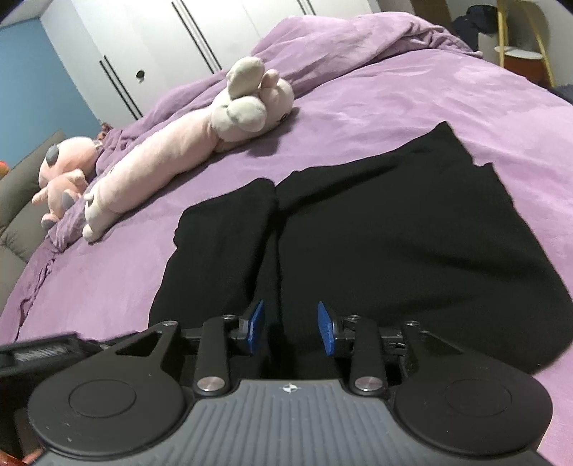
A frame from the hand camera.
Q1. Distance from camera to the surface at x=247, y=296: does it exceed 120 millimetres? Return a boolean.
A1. true

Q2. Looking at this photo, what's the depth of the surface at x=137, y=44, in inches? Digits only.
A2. 54.9

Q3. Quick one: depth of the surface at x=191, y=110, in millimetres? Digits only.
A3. 681

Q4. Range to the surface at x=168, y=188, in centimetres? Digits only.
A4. 55.8

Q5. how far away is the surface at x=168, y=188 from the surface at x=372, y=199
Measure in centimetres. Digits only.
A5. 48.9

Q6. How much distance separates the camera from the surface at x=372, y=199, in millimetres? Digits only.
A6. 231

